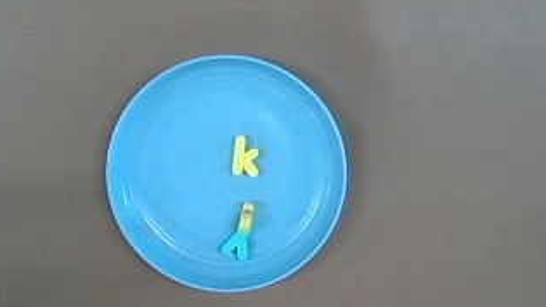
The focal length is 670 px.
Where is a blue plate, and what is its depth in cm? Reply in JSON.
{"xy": [163, 172], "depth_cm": 57.2}
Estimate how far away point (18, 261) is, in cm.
58.4
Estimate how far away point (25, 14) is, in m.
0.562
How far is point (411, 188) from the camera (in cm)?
58.2
